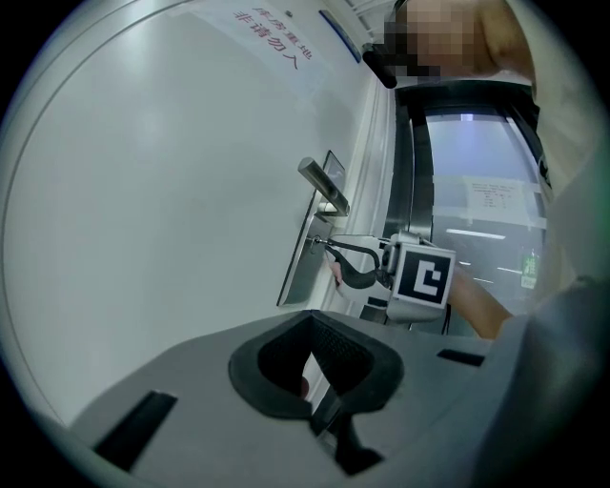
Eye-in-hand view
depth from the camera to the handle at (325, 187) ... 0.193 meters
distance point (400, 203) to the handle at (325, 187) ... 0.523 meters
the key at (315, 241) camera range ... 0.274 meters
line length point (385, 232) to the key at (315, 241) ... 0.390 meters
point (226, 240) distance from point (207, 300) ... 0.082 meters
